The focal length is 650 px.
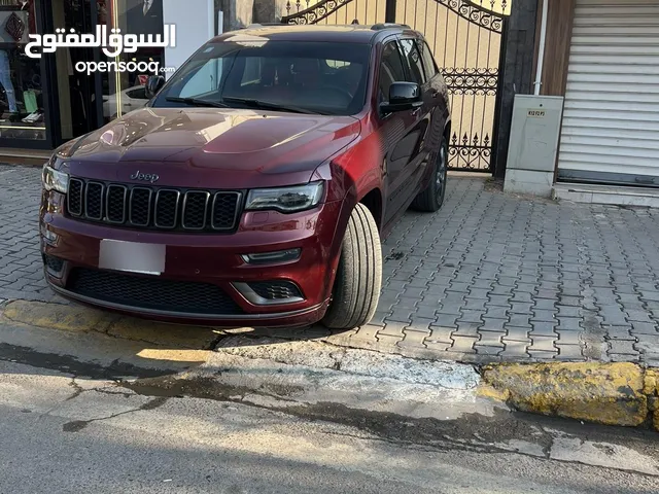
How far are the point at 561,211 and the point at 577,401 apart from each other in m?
4.47

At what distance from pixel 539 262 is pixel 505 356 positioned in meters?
1.98

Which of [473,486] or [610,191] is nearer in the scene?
[473,486]

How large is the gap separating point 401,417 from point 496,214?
4.40m

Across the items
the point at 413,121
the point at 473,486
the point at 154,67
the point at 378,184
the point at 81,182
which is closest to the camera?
the point at 473,486

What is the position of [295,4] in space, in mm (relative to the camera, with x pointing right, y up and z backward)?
(-560, 3937, -10477)

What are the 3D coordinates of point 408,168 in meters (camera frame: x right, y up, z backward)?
(0.67, 0.67, -5.45)

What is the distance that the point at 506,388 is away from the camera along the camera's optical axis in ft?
12.3

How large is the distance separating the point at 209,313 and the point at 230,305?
4.8 inches

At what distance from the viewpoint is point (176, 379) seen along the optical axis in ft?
12.6

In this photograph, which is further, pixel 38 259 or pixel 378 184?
pixel 38 259

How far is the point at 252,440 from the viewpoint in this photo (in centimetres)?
323

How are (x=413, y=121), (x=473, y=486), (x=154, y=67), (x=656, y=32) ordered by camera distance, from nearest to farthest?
1. (x=473, y=486)
2. (x=413, y=121)
3. (x=656, y=32)
4. (x=154, y=67)

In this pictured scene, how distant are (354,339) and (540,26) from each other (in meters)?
5.70

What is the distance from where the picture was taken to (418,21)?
12156 millimetres

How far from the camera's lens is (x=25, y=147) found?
9680 millimetres

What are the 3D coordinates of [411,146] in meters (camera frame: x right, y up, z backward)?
(0.70, 0.86, -5.50)

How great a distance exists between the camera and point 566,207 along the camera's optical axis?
7.88 meters

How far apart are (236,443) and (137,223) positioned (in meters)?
1.29

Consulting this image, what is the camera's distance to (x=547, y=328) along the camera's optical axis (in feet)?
14.3

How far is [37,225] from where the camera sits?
6457 millimetres

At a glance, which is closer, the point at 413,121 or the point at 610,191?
the point at 413,121

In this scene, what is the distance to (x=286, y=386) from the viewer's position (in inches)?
150
